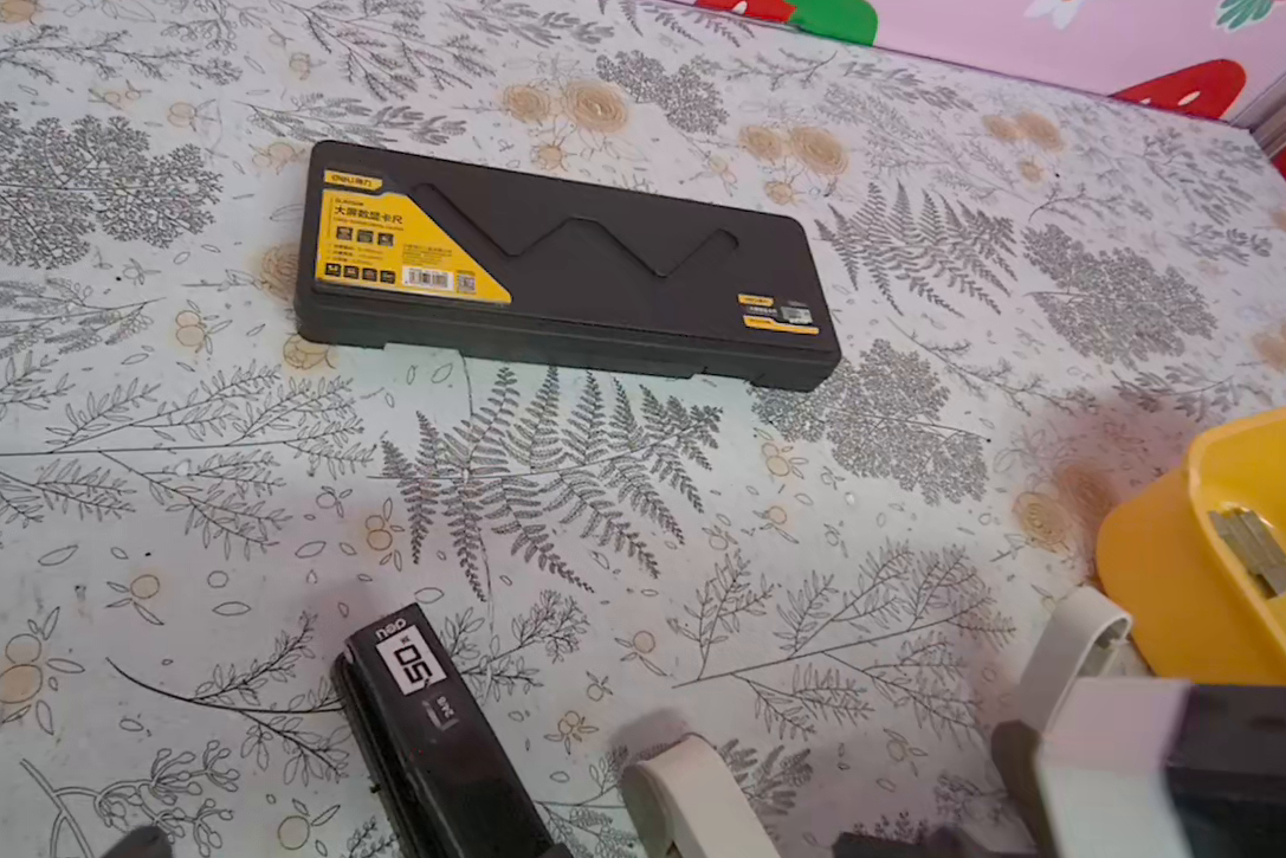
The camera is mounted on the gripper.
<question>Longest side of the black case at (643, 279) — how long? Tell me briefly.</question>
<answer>close to 24.4 centimetres</answer>
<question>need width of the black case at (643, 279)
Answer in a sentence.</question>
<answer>I'd estimate 8.8 centimetres.</answer>
